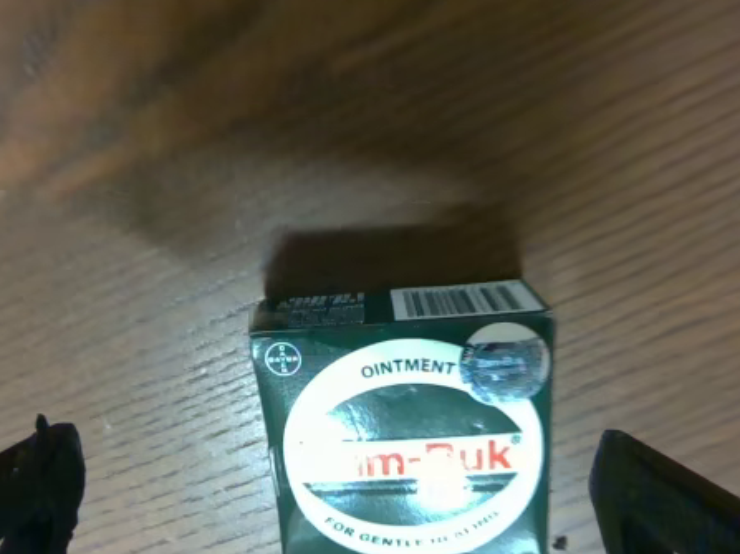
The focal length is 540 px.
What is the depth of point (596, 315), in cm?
13.1
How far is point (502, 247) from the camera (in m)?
0.128
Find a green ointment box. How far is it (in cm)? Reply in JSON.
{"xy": [404, 369], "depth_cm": 10.9}
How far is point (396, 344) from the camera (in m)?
0.108
